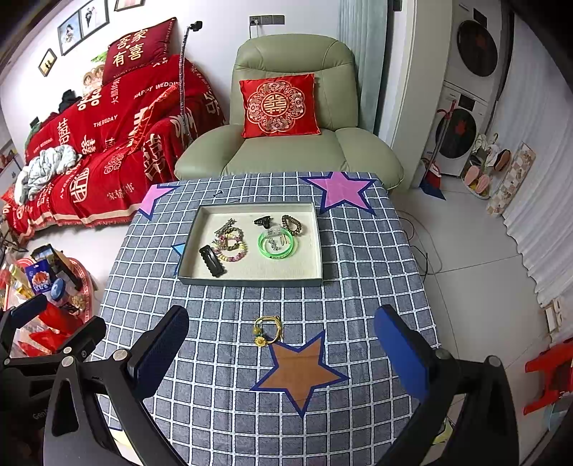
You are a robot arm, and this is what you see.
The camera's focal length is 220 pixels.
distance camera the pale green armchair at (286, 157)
0.875 meters

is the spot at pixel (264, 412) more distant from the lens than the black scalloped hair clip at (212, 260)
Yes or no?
no

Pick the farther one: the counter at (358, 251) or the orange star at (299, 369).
the counter

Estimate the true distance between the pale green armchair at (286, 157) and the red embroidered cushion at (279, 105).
0.359 meters

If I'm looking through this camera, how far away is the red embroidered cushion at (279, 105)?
0.970 meters

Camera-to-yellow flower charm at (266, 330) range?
0.376 meters

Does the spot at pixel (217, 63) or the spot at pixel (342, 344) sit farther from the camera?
the spot at pixel (217, 63)

